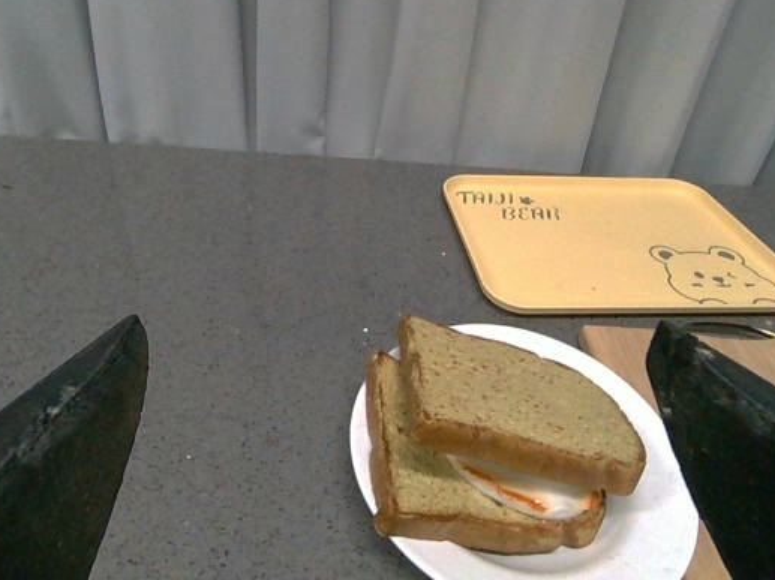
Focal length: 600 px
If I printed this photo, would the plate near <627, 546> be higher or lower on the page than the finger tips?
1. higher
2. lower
2.
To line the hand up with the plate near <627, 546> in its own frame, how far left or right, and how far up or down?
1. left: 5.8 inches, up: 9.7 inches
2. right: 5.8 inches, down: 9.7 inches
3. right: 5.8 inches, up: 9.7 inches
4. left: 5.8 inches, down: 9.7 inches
2.
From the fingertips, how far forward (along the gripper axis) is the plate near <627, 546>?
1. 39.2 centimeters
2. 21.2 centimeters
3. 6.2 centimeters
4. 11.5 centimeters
4.
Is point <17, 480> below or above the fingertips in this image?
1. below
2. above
1.
